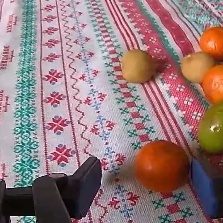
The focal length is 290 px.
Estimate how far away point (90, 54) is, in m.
0.265
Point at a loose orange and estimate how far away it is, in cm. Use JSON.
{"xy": [162, 165], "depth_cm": 15.3}
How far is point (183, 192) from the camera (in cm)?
16.4
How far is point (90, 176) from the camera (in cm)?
11.7
